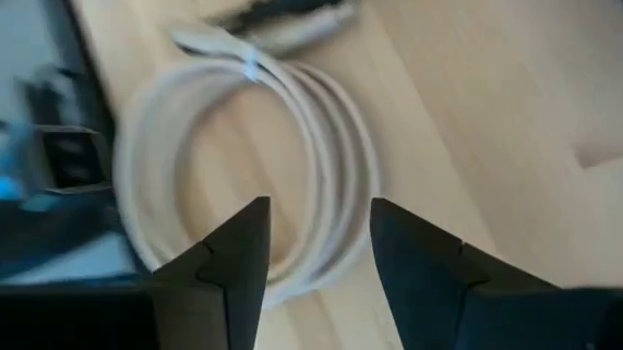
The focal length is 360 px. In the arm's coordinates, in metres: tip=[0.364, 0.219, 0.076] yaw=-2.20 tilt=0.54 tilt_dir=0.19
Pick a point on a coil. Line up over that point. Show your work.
Coil: at (240, 145)
Going straight down, the gripper lands at: (375, 187)
Gap right in the picture ~ -0.082 m
Gap up in the picture ~ 0.023 m
Picture right, in the arm's axes = (cos(yaw), sin(yaw)) = (cos(-2.20), sin(-2.20)) = (-0.589, -0.808)
Picture up, in the arm's axes = (-sin(yaw), cos(yaw)) = (0.808, -0.589)
Move = gap right * picture right + gap up * picture up = -0.082 * (-0.589, -0.808) + 0.023 * (0.808, -0.589) = (0.067, 0.053) m
Goal = tip + move = (0.364, 0.219) + (0.067, 0.053) = (0.431, 0.272) m
Length of the move = sqrt(0.067**2 + 0.053**2) = 0.085 m
Lined up before moving (within 0.02 m)? 0.085 >= 0.02, so no
